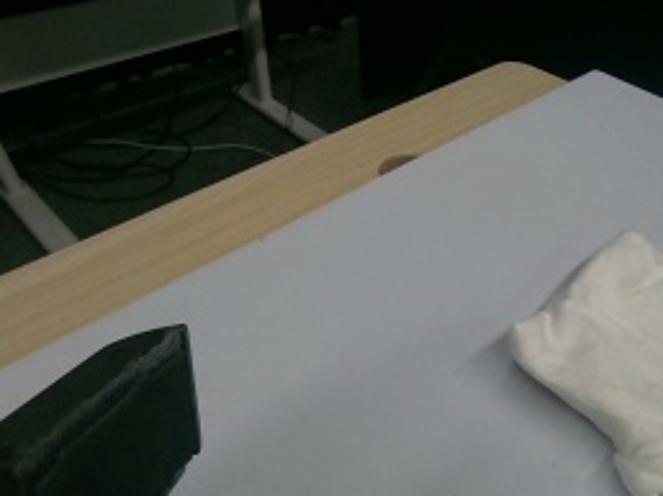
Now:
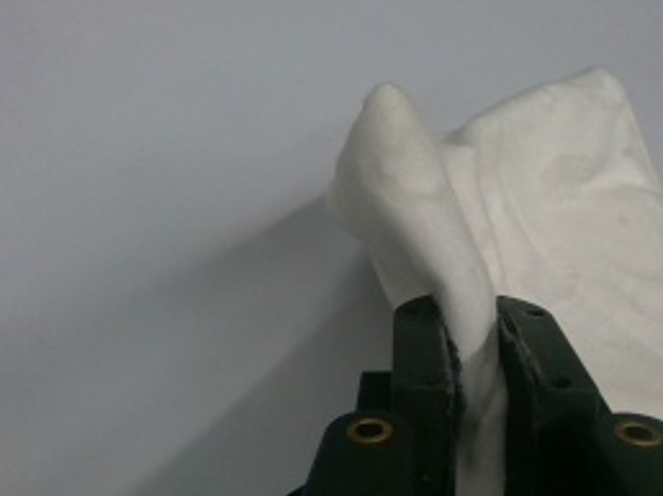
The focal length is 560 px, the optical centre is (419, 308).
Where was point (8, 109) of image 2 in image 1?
[414, 280]
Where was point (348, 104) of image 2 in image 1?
[555, 264]
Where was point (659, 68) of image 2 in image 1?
out of view
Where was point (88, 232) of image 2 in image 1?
[458, 330]
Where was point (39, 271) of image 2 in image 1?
[445, 345]
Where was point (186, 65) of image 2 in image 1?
[477, 252]
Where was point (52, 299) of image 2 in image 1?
[452, 356]
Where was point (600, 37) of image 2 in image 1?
out of view
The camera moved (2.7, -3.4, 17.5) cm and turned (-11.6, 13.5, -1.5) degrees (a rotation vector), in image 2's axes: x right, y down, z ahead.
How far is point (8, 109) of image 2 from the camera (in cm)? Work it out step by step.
In image 1: (414, 280)
Lens distortion: small
Without the rotation = (414, 280) rotated by (11.6, -13.5, 1.5) degrees = (279, 158)
Parallax in x = 279 - 8 = 271 px
Pixels from centre = 279 - 419 = -140 px
Depth = (focal length * move right - pixels from centre * move ahead) / parallax = (560 * 2.7 - (-140) * 17.5) / 271 = (1512 - (-2450)) / 271 = 3962 / 271 = 14.6 cm
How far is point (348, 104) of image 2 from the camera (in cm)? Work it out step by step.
In image 1: (555, 264)
Lens distortion: small
Without the rotation = (555, 264) rotated by (11.6, -13.5, 1.5) degrees = (425, 151)
Parallax in x = 425 - 348 = 77 px
Pixels from centre = 425 - 419 = 6 px
Depth = (focal length * move right - pixels from centre * move ahead) / parallax = (560 * 2.7 - 6 * 17.5) / 77 = (1512 - 105) / 77 = 1407 / 77 = 18.3 cm
